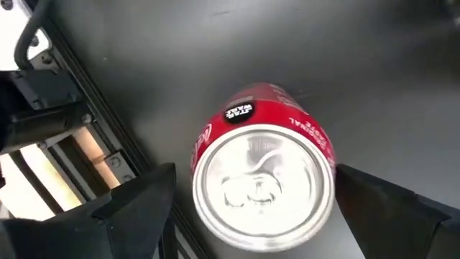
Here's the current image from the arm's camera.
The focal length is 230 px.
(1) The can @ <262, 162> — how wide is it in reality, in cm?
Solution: Approx. 6.0 cm
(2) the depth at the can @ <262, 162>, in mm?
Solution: Approx. 86 mm
